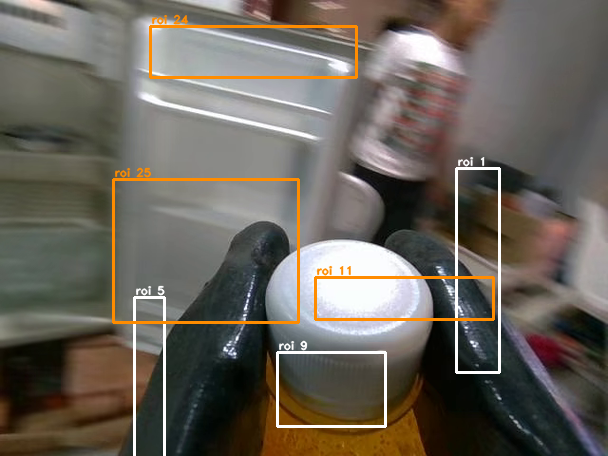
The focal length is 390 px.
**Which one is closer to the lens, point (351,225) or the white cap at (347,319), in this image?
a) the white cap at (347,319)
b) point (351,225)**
a)

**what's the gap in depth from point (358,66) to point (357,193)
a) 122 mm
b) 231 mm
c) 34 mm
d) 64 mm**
b)

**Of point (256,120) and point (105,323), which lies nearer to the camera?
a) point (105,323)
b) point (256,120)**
b)

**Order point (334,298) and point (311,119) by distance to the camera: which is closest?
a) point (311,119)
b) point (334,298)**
b)

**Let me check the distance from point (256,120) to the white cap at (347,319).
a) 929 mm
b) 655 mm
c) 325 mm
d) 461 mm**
b)

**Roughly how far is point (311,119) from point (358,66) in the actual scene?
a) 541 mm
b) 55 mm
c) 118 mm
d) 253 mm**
c)

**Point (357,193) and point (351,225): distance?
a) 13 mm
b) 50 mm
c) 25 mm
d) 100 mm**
d)

